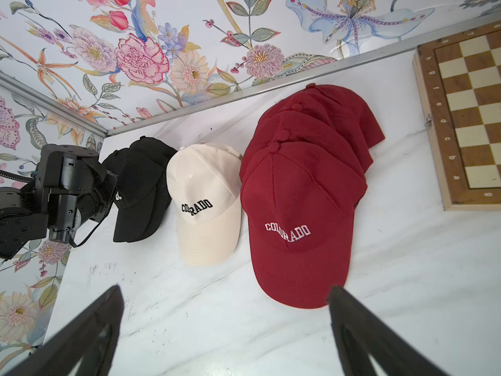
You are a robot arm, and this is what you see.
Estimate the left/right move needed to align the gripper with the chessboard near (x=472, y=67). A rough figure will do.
right by 0.34 m

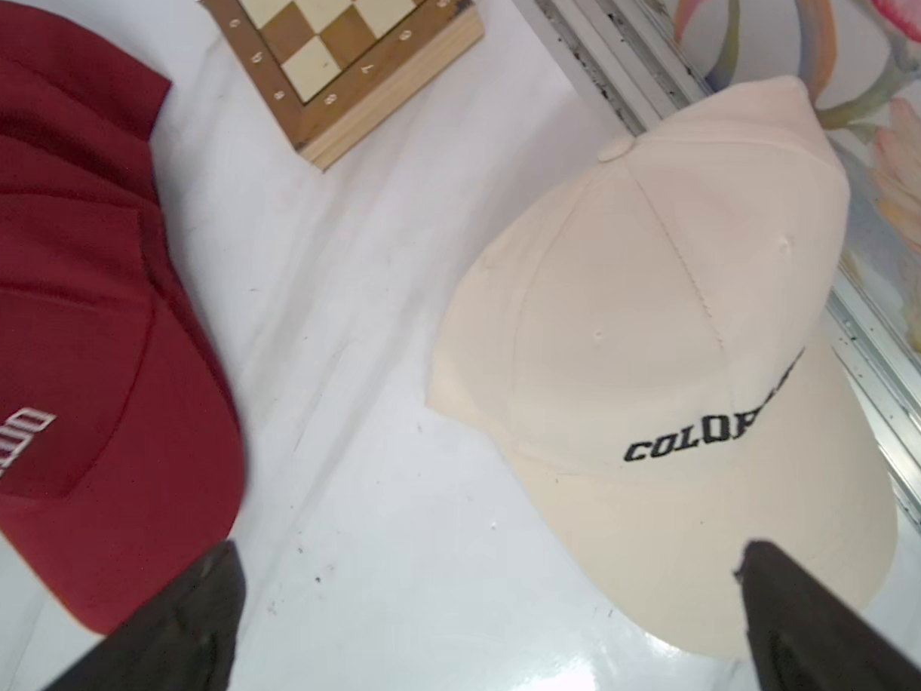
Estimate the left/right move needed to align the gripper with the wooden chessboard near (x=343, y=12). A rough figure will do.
left by 0.08 m

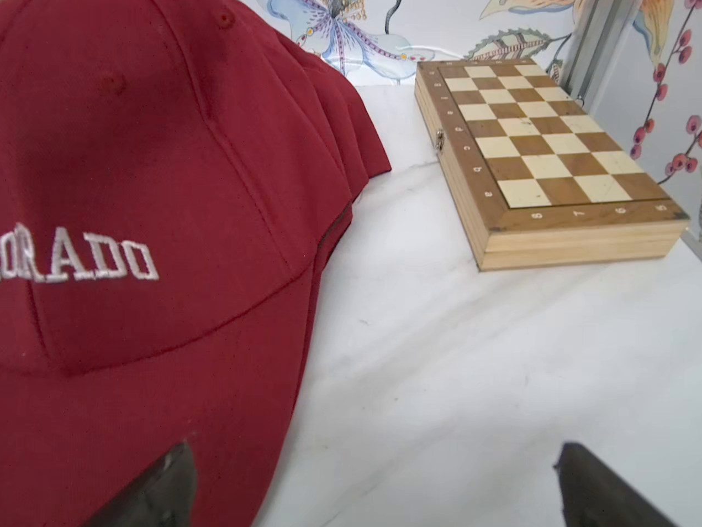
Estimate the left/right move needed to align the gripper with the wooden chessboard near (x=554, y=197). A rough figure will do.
right by 0.11 m

